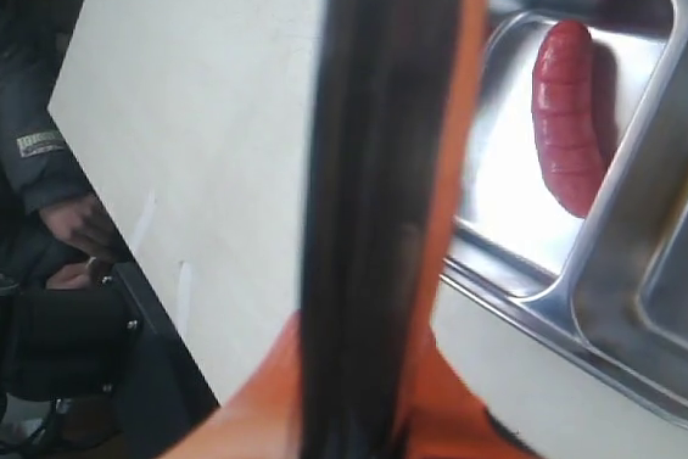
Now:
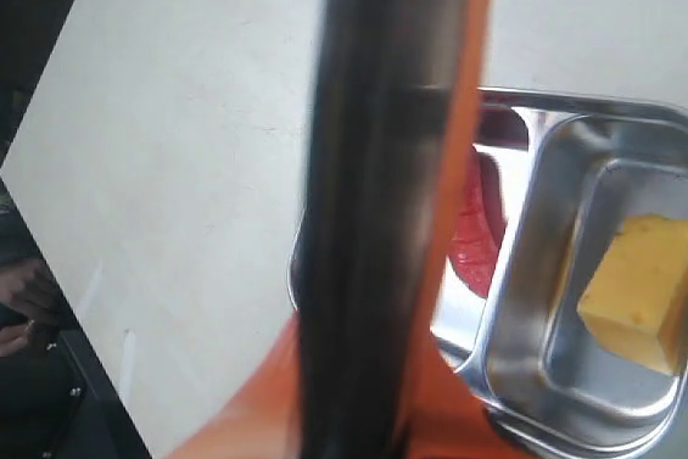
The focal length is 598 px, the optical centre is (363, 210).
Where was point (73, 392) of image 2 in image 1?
[130, 325]
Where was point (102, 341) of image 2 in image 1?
[157, 274]
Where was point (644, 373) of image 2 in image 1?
out of view
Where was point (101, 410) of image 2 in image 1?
[159, 344]
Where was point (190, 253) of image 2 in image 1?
[242, 181]
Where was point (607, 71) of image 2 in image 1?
out of view
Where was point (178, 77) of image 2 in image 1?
out of view
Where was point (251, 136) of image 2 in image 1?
[303, 49]
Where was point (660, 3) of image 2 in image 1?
out of view
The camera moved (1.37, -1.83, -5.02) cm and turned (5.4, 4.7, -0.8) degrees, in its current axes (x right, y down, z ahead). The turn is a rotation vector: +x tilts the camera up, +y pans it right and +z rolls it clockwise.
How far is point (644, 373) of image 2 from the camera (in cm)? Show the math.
Match in image 1: out of view, so can't triangulate
Depth by eye ≈ 28.2 cm
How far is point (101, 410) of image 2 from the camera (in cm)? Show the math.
Match in image 1: (159, 344)
Lens distortion: small
Without the rotation = (159, 344) rotated by (-5.4, -4.7, 0.8) degrees = (94, 407)
Disparity in x = 94 - 101 = -7 px, too small to triangulate
Depth by eye ≈ 55.5 cm
